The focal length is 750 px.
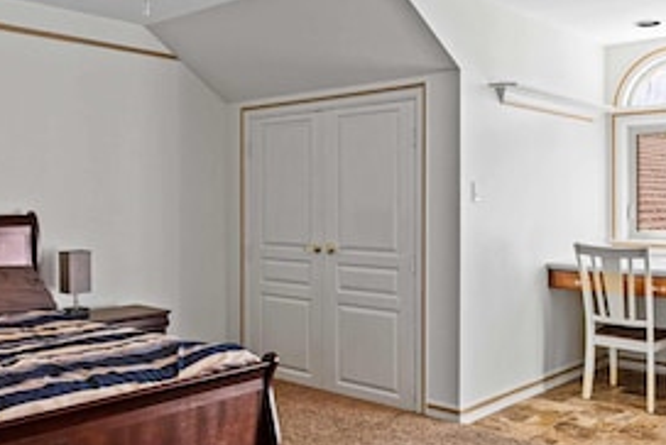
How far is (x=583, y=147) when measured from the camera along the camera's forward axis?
5.26m

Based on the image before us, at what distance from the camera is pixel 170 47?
5.17 m

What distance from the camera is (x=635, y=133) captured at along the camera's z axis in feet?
17.5

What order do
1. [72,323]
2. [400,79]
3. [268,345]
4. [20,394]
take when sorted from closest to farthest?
[20,394] < [72,323] < [400,79] < [268,345]

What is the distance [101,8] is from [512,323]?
125 inches

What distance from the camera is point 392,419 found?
13.9 feet

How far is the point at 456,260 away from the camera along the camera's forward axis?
413cm

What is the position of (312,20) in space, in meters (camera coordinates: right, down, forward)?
(-0.10, -1.15, 4.25)

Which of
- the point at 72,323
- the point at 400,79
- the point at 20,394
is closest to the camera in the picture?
the point at 20,394

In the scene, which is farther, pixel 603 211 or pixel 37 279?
pixel 603 211

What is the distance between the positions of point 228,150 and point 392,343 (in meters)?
2.00

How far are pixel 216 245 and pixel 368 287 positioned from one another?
4.70 feet

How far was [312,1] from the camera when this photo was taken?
13.4 ft

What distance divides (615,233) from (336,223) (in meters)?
2.21

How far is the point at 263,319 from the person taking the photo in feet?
17.5

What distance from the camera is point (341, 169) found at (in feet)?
15.5

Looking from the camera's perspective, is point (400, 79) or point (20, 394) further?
point (400, 79)

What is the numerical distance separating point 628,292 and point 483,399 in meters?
1.07

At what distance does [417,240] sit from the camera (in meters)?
4.33

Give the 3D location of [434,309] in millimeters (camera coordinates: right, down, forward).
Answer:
(592, 494, 4246)

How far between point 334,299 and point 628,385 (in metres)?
2.05

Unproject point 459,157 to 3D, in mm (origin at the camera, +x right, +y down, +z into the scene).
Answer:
(712, -363, 4106)

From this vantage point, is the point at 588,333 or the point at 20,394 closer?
the point at 20,394
